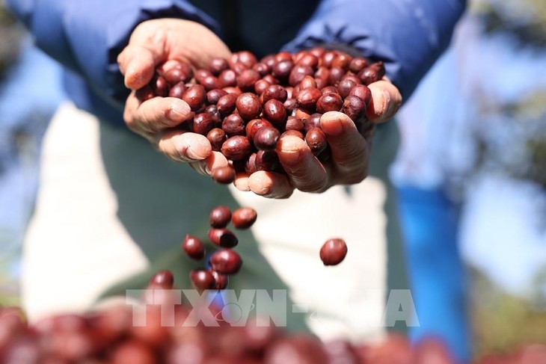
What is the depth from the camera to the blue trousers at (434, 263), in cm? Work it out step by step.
Edges: (440, 190), (458, 362)
True size parallel to the image plane ≈ 16.4 cm
Size in pixels = √((458 − 440)² + (362 − 190)²) = 173 px
Focal length ≈ 1230 px
Depth = focal length × true size ÷ size in pixels = 1230 × 16.4 ÷ 173 = 116.6 cm
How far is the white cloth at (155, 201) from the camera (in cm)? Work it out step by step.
Edges: (27, 228), (386, 249)
True size parallel to the image plane ≈ 24.2 cm
Size in pixels = √((386 − 27)² + (249 − 228)²) = 360 px
Depth = focal length × true size ÷ size in pixels = 1230 × 24.2 ÷ 360 = 82.7 cm
